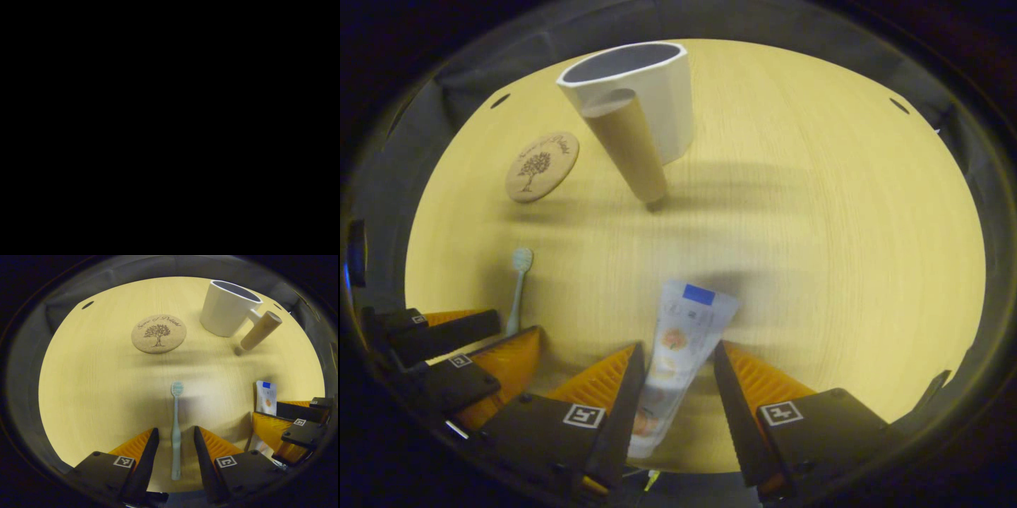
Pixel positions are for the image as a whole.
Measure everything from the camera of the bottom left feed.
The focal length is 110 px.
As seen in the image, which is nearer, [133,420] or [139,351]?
[133,420]

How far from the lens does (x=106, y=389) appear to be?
0.17 meters

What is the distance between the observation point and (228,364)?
0.17 metres

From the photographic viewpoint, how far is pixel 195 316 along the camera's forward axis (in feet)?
0.65

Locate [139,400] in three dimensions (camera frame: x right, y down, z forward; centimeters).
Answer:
(-4.5, 3.4, 16.6)

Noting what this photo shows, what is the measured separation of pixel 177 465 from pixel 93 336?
346mm

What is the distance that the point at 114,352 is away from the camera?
191 mm

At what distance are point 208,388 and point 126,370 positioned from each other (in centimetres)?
13.5

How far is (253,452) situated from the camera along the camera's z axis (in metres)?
0.06

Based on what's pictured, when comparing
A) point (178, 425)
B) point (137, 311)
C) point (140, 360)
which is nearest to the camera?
point (178, 425)

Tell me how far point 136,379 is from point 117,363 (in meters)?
0.05

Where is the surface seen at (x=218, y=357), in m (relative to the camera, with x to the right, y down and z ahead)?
(0.083, -0.047, 0.173)

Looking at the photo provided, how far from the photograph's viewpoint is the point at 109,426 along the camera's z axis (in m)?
0.16

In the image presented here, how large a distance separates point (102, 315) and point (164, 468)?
442mm

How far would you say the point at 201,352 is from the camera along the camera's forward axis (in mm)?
177

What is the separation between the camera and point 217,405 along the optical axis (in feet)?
0.51

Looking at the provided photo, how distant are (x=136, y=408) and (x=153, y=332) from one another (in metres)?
0.16

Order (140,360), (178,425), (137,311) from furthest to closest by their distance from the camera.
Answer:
(137,311), (140,360), (178,425)

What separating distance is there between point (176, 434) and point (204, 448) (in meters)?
0.06

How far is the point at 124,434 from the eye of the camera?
6.09 inches

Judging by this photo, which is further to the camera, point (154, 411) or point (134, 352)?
point (134, 352)

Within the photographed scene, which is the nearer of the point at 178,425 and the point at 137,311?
the point at 178,425

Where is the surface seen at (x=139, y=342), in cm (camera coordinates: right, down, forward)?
(-5.4, -8.1, 19.0)
